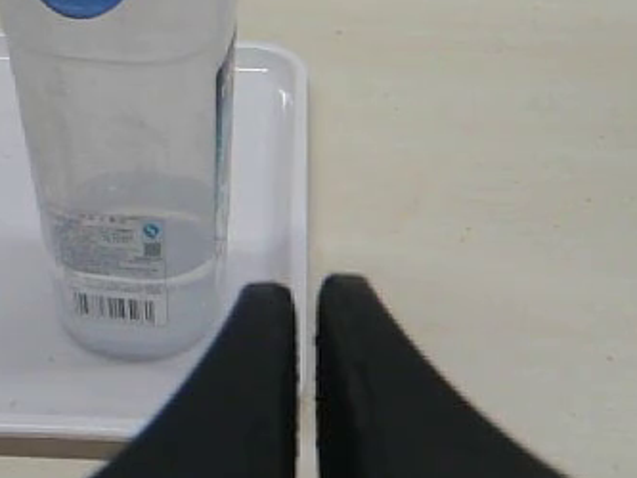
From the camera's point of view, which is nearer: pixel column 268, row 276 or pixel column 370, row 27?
pixel column 268, row 276
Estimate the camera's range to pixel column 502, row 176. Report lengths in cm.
46.0
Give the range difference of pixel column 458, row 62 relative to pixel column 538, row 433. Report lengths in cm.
18.9
